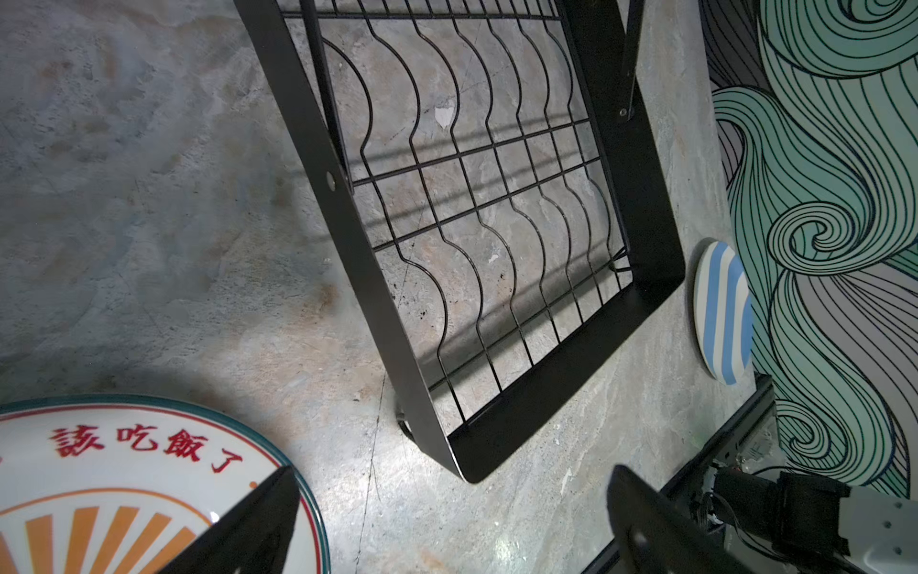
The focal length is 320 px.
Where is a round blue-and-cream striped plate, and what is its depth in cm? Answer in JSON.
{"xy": [722, 288], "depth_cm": 49.4}
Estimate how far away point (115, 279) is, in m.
0.15
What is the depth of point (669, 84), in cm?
45.6
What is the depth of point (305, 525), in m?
0.18
